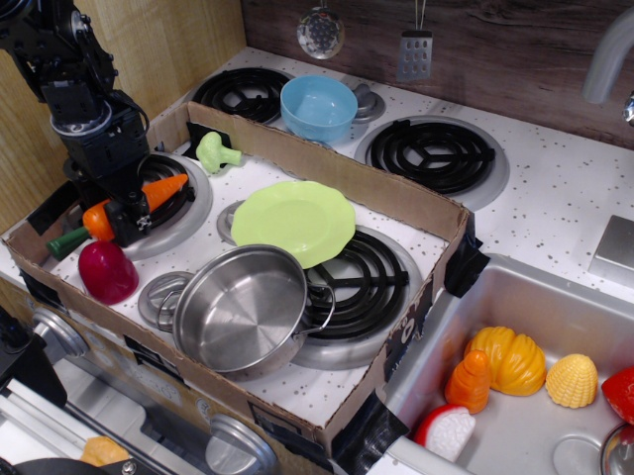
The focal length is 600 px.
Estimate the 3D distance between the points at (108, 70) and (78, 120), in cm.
3.8
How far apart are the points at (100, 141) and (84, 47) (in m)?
0.074
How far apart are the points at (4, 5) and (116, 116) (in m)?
0.132
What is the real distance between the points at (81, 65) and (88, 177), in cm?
8.3
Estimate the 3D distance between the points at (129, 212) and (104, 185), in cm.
2.5
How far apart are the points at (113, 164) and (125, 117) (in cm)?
3.8
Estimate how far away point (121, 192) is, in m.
0.421
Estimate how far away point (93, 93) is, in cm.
38.5
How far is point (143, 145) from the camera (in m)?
0.437
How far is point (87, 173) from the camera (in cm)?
43.0
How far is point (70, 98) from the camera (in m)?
0.378
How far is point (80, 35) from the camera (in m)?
0.347
